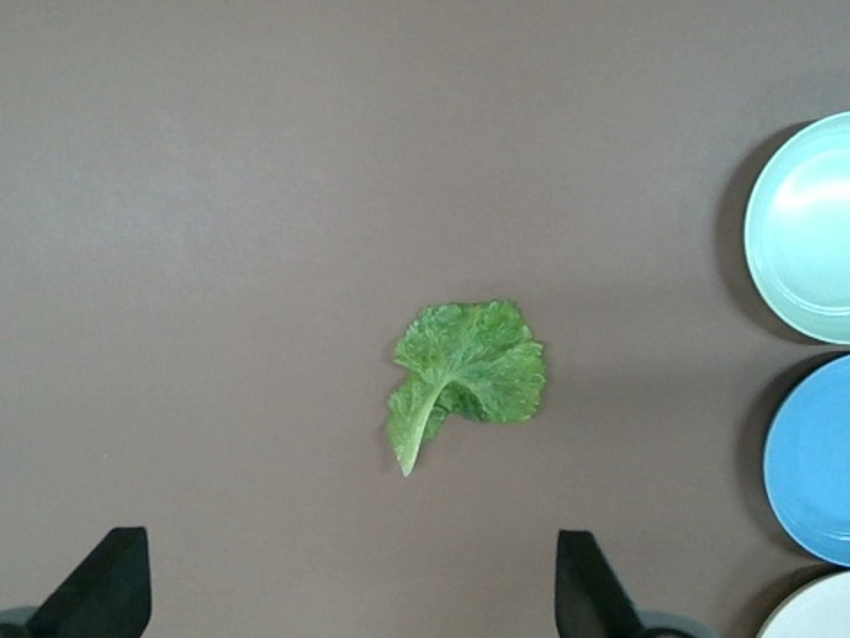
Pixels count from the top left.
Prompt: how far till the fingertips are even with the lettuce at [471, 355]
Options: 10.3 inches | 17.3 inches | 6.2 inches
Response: 17.3 inches

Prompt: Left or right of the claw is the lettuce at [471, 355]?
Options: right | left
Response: right

